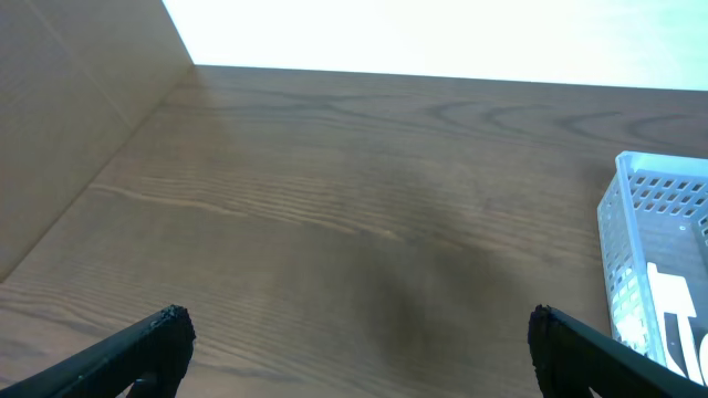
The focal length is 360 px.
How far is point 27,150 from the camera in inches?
19.05

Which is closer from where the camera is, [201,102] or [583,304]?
[583,304]

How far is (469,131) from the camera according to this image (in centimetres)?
55.2

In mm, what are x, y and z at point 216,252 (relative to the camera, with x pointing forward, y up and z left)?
(469, -69, 184)

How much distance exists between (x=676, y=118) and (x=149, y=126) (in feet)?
2.800

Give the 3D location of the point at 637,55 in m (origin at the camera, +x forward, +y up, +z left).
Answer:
(0.538, 0.218, -0.425)

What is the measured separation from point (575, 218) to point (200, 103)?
0.642 meters

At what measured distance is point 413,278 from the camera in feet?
1.373

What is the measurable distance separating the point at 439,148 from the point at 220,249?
0.340 meters

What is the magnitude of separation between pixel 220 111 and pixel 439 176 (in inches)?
16.21

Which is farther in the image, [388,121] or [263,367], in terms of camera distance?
[388,121]

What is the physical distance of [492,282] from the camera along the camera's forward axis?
0.406 m

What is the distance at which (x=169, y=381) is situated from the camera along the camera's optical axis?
85 millimetres

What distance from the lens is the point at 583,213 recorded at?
0.445 metres

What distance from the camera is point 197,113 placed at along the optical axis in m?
0.653

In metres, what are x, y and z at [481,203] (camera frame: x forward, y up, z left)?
(0.470, -0.006, -0.164)

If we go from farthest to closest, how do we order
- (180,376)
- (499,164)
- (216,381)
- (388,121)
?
(388,121), (499,164), (216,381), (180,376)

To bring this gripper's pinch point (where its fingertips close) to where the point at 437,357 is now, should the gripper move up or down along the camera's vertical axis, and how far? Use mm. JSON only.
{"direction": "down", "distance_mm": 127}

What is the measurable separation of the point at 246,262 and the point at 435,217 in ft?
0.815

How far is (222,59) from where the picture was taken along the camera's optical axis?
2.381 ft

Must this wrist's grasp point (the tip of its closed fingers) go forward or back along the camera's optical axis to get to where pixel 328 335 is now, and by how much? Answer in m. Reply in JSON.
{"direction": "forward", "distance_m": 0.294}

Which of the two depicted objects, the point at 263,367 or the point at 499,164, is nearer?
the point at 263,367

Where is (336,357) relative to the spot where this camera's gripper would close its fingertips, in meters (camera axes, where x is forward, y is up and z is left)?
(0.280, -0.132, 0.020)

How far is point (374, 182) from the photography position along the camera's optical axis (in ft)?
1.677

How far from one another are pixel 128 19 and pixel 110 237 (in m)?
0.367

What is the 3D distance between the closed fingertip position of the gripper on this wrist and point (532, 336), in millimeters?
47

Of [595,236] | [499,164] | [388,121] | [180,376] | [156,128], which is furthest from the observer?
[156,128]
